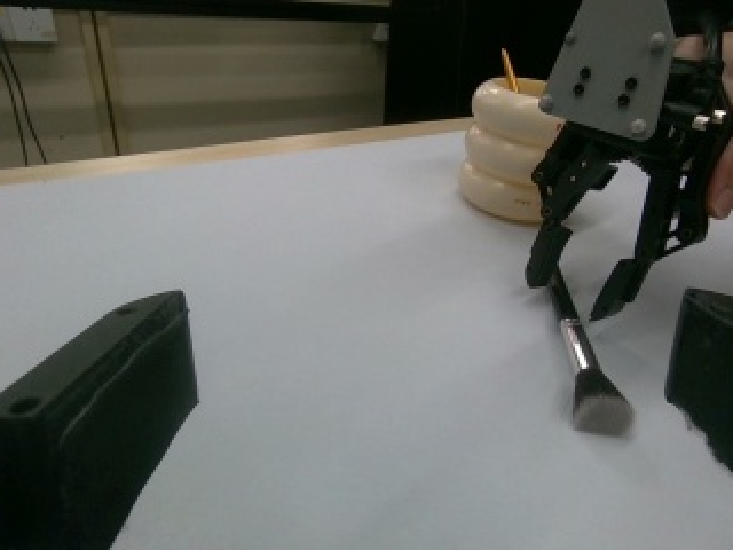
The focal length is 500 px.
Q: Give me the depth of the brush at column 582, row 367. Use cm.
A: 24.3 cm
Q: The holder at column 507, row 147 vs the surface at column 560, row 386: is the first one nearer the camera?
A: no
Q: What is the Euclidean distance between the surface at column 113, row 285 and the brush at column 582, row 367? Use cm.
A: 25.4 cm
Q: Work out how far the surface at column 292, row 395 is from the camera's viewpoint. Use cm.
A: 22.2 cm
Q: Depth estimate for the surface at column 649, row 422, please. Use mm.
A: 227 mm
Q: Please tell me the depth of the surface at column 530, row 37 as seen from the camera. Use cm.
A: 128.7 cm
